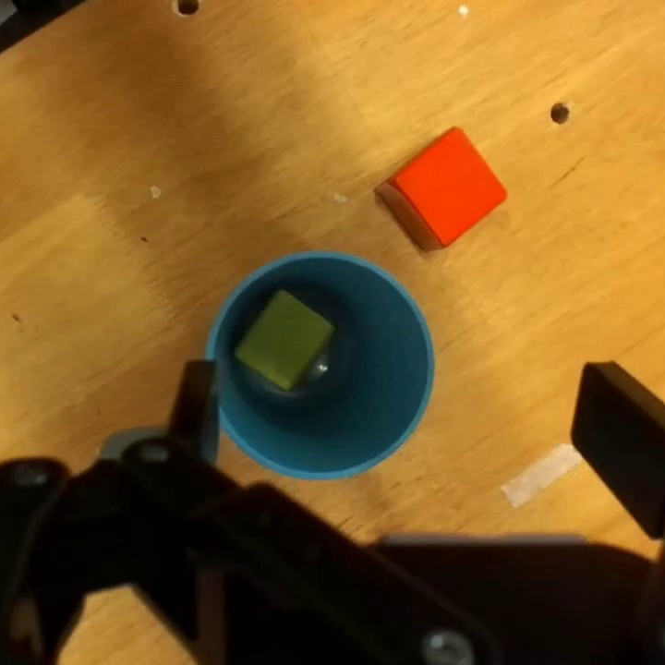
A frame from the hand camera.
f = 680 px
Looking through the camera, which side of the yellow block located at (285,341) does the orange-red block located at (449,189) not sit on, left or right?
left
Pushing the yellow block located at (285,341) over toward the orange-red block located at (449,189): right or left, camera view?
right
